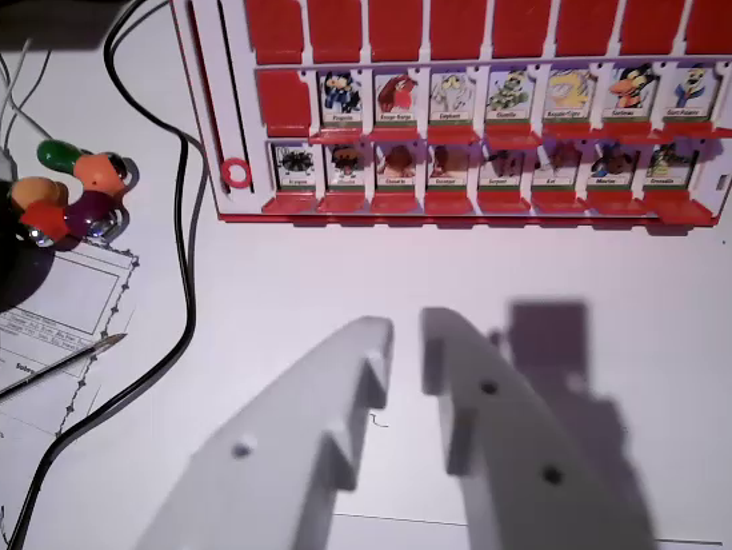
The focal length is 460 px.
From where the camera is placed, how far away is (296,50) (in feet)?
0.810

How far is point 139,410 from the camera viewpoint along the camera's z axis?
0.286 metres

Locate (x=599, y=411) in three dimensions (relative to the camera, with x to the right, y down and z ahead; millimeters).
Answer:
(132, 77, 263)

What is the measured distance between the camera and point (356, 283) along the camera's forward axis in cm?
29.4

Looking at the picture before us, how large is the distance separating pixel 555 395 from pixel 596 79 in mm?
175

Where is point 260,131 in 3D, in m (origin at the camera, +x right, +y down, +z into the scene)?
(-0.062, -0.085, 0.271)

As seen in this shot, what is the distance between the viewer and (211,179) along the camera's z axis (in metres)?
0.292

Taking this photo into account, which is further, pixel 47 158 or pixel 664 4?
pixel 47 158

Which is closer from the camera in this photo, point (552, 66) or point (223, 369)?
point (552, 66)

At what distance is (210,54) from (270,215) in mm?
99

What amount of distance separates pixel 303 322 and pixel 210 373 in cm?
6.5

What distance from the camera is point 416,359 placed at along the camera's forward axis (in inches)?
11.06

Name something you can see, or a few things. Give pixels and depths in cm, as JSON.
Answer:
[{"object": "red plastic flap-board game", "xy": [486, 94], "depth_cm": 25.3}, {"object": "white table", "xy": [338, 275], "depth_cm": 29.7}]

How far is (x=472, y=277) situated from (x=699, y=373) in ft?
0.445

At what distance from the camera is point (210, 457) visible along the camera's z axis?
65mm

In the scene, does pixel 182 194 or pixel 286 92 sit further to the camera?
pixel 182 194

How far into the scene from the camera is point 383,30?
0.239 metres

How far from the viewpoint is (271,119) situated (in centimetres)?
26.8
